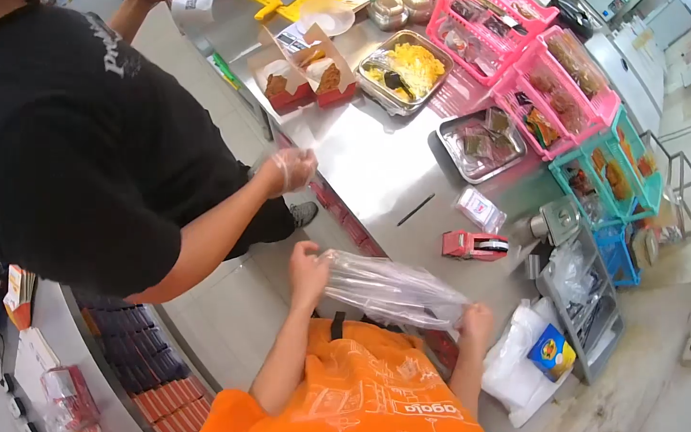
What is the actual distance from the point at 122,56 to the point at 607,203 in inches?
47.61

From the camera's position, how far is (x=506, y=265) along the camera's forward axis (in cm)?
74.6

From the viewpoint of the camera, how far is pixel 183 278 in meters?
0.35

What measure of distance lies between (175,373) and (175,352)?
119 mm

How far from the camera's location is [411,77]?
0.78 m

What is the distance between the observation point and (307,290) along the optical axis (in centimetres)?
47.0

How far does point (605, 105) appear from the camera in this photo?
551 millimetres

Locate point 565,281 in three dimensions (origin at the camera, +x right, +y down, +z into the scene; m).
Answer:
(0.622, 0.174, 0.640)

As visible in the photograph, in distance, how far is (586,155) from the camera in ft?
2.09

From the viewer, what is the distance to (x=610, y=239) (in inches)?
31.21

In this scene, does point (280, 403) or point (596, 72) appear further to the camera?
point (596, 72)

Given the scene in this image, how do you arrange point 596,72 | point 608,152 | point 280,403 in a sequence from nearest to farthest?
point 280,403, point 596,72, point 608,152

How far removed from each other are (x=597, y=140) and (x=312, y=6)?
1.00m

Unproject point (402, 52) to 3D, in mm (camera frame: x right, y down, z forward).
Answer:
(180, -521, 814)

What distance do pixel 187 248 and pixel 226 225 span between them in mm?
71

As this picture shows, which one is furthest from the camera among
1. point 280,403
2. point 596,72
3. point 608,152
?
point 608,152

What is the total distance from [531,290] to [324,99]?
81.5 centimetres

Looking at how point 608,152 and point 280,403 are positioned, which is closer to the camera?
point 280,403

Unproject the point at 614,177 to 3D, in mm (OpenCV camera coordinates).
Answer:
(899, -145, 656)

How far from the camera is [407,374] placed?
1.179 feet

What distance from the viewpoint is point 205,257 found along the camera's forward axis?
1.208 feet

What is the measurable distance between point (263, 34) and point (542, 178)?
101.9 centimetres
